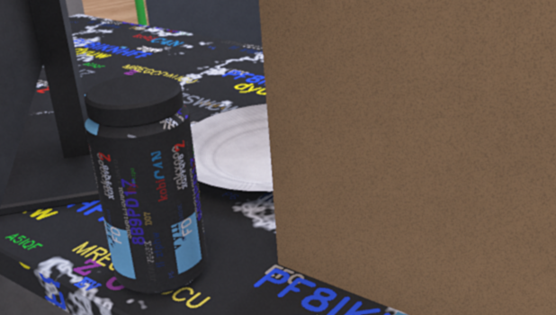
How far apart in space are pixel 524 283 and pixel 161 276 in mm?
238

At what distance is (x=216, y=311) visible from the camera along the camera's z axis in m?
0.459

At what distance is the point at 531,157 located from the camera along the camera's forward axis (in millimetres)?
346

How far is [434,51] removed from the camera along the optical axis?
357 mm

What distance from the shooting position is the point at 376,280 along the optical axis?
0.448 metres

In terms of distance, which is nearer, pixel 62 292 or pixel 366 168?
pixel 366 168

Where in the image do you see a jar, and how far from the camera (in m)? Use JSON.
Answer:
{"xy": [147, 181], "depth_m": 0.437}

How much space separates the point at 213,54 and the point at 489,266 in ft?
2.223

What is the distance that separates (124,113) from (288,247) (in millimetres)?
154

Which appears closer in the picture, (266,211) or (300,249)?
(300,249)

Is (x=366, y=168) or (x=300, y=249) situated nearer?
(x=366, y=168)

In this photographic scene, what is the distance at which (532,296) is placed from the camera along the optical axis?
37.8cm

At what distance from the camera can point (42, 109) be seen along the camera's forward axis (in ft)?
2.717

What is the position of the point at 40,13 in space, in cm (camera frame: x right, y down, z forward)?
(-21.2, -12.9, 61.2)

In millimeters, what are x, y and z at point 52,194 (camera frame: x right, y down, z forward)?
(-198, 33, 605)

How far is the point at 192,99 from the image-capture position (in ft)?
2.720

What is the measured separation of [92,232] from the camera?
0.562m

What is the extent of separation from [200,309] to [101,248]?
119 millimetres
